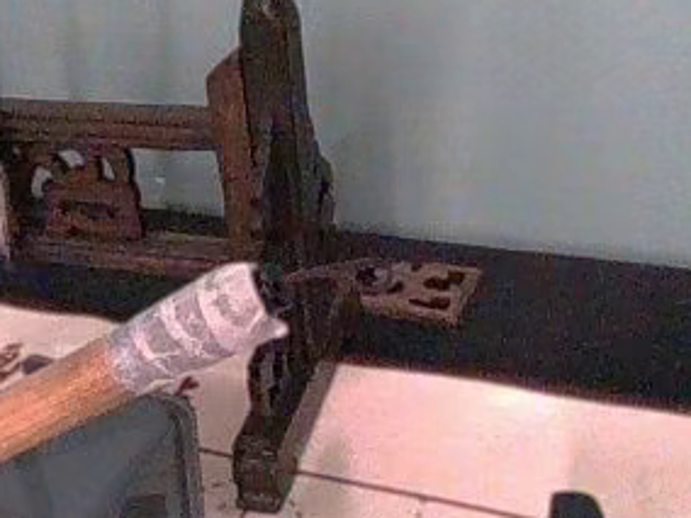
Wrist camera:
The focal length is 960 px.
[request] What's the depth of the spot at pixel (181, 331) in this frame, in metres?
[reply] The spot at pixel (181, 331) sits about 0.160 m away.
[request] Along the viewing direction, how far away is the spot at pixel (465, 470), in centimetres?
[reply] Around 30.0 cm.
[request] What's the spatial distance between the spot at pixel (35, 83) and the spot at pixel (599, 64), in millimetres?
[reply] Best guess: 259 mm.
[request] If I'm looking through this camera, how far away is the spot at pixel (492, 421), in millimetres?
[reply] Approximately 317 mm.
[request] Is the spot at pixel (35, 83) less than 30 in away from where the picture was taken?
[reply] yes
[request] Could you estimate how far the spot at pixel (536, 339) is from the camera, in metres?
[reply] Approximately 0.353 m.
